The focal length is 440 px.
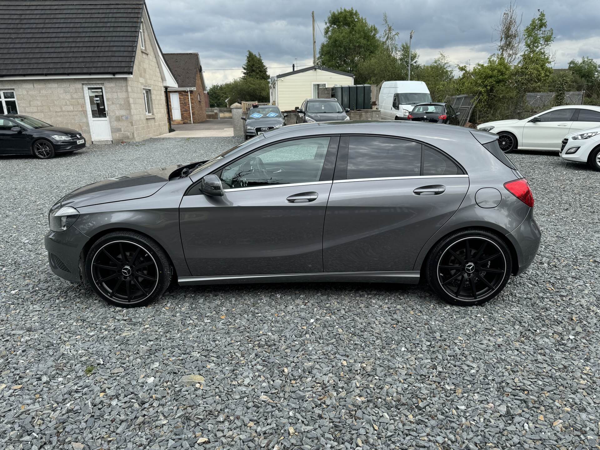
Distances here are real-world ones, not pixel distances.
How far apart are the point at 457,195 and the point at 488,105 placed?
19.4 m

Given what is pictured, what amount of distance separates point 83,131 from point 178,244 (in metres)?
18.5

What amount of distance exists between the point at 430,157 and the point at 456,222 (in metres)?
0.62

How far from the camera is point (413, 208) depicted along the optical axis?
12.3 ft

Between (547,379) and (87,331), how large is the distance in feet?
11.6

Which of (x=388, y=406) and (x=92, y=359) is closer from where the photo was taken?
(x=388, y=406)

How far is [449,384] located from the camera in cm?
293

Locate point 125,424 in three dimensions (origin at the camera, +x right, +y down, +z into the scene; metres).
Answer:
(-1.05, 1.20, 2.62)

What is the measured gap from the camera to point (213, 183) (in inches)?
143

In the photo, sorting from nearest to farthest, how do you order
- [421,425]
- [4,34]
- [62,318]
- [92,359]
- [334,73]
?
[421,425], [92,359], [62,318], [4,34], [334,73]

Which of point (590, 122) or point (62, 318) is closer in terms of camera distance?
point (62, 318)

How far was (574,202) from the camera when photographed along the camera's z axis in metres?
7.84

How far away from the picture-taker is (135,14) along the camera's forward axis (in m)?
20.6

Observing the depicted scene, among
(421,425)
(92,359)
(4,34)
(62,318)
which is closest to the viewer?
(421,425)

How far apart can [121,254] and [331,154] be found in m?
2.08

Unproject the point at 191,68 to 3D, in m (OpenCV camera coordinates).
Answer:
(-10.46, -15.06, 41.91)

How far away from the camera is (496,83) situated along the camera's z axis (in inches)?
787

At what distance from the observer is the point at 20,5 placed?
67.9ft

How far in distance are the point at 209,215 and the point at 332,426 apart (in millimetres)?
1998

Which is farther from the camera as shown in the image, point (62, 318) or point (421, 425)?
point (62, 318)

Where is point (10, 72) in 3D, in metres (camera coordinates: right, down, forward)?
(-12.23, -6.47, 18.41)

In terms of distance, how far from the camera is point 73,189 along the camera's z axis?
9.91m

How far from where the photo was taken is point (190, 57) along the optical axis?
43.7 meters
